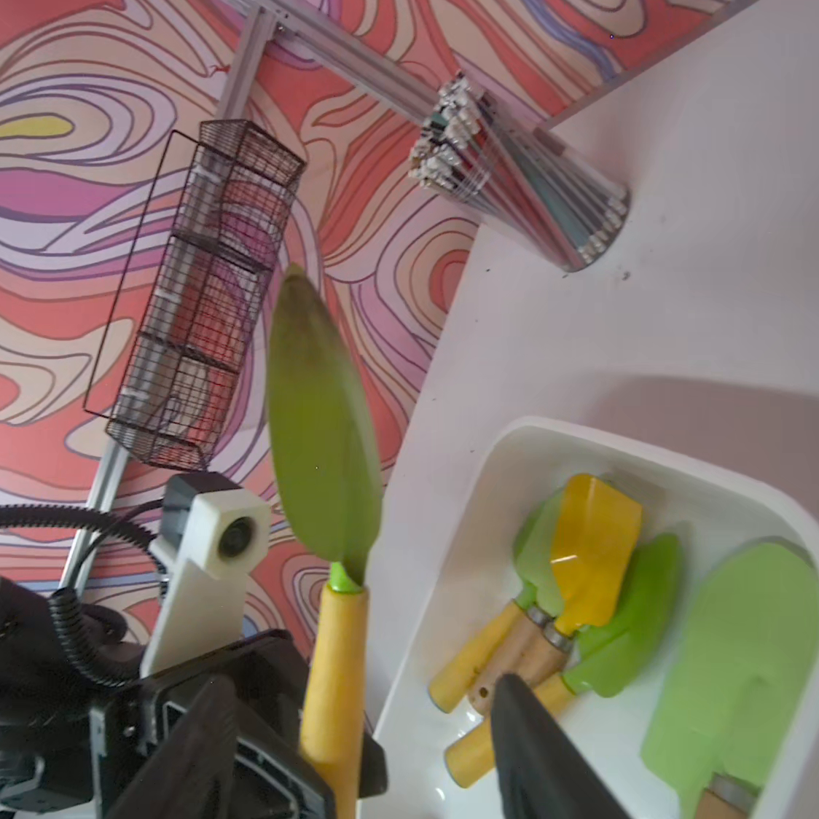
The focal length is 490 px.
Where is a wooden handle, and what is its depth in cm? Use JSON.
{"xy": [450, 686], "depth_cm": 38.8}
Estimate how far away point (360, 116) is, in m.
0.701
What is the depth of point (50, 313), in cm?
62.5
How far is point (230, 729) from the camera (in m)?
0.089
